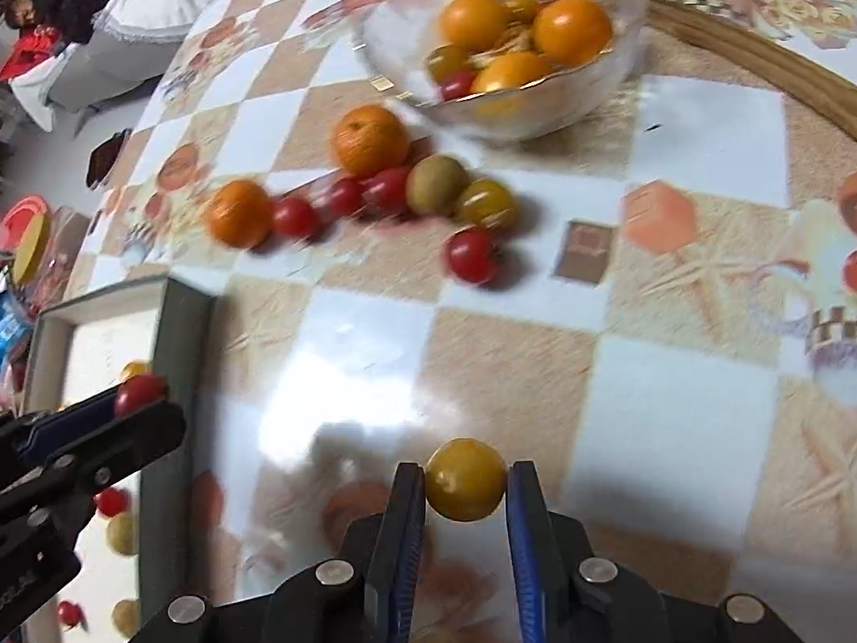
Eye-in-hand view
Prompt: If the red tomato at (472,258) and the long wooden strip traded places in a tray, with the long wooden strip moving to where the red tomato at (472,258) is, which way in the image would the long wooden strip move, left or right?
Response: Left.

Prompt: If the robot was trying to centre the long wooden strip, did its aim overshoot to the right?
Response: No.

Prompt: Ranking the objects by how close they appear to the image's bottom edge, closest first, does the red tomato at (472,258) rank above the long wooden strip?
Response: Yes.

